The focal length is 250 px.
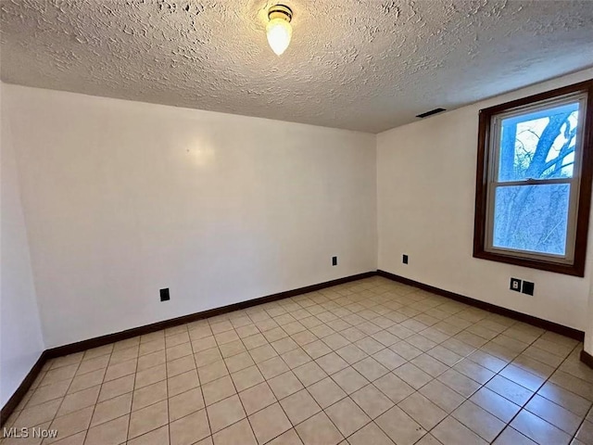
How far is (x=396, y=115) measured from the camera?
296 centimetres

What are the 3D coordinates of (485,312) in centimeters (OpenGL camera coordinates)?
(199, -95, -265)

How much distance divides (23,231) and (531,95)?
438 cm

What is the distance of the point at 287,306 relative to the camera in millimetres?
2975

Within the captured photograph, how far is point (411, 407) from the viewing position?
1.51 m

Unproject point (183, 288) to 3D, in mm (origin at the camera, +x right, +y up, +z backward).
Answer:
(-1162, -684, -2602)

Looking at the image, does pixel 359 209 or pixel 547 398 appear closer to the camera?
pixel 547 398

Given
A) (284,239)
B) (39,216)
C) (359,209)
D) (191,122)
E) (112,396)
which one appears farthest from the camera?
(359,209)

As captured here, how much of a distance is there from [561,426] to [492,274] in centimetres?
153

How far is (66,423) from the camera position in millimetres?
1489

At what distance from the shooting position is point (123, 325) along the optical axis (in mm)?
2363

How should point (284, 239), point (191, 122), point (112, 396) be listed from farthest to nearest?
1. point (284, 239)
2. point (191, 122)
3. point (112, 396)

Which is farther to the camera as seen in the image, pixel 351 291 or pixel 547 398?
pixel 351 291

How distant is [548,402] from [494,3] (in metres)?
2.24

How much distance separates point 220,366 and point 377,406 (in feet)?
3.78

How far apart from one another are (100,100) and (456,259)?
393cm

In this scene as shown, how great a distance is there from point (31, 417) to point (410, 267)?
3.79m

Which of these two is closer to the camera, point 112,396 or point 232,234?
point 112,396

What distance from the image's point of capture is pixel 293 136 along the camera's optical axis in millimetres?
3121

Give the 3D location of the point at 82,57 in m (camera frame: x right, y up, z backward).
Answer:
(-1.35, 1.03, -1.58)

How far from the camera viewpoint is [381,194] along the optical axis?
3.85m

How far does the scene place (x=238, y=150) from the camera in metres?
2.78

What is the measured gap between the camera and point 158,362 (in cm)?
202
